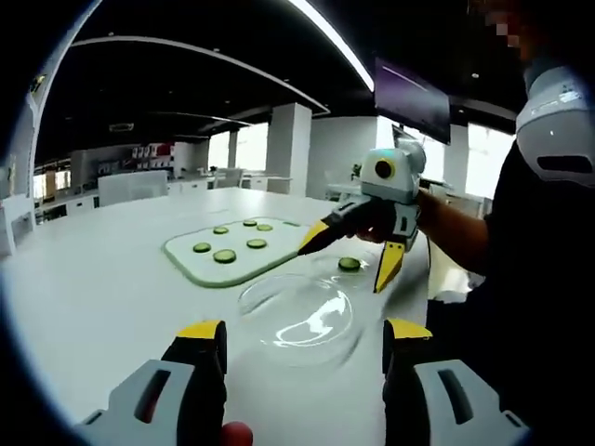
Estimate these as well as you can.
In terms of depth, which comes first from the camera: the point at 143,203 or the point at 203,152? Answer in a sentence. I'd say the point at 143,203.
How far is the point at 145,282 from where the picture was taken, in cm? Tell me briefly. 17.6 cm or so.
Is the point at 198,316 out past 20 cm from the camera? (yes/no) No
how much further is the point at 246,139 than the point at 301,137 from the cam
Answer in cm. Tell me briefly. Around 107.0 cm deeper.
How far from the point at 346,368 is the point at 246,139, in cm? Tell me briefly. approx 633.1 cm
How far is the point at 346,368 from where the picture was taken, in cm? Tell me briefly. Close to 11.3 cm.
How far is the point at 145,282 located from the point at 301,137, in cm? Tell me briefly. Straight line: 479.8 cm.
